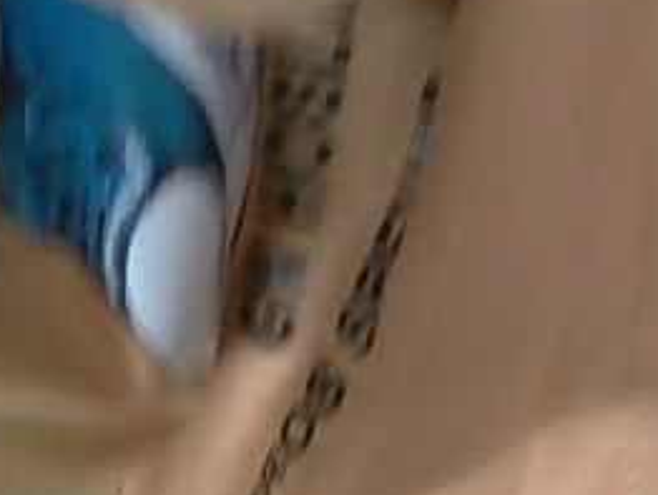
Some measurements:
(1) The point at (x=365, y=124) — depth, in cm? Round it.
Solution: 11 cm from the camera.
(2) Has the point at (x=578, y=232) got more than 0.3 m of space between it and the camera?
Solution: nope
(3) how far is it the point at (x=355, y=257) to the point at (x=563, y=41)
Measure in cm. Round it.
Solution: Close to 4 cm.
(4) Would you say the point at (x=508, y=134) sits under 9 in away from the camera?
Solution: yep
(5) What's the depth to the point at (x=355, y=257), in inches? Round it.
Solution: It's 5 in away.
